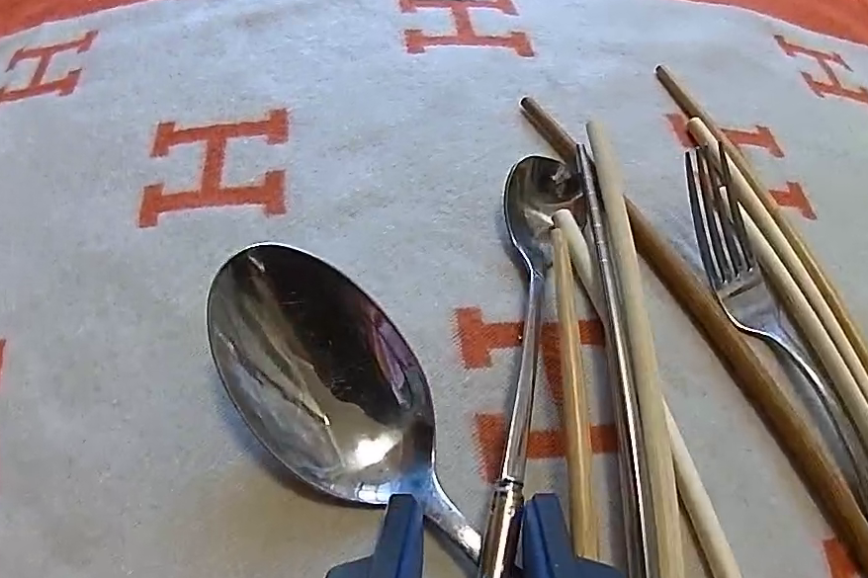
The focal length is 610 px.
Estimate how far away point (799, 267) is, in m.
0.167
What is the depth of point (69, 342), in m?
0.140
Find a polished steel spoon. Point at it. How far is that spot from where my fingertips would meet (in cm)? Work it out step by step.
Where the fingertips would meet: at (461, 522), depth: about 13.1 cm
Polished steel spoon: at (319, 372), depth: about 12.3 cm
Ahead = object depth - fingertip depth = 12.3 - 13.1 = -0.8 cm
Right of the fingertips: about -2.9 cm
Down from the fingertips: about -3.3 cm
Distance = sqrt(ahead^2 + right^2 + down^2) = sqrt((-0.8)^2 + (-2.9)^2 + (-3.3)^2) = 4.5 cm
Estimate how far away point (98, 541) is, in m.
0.121
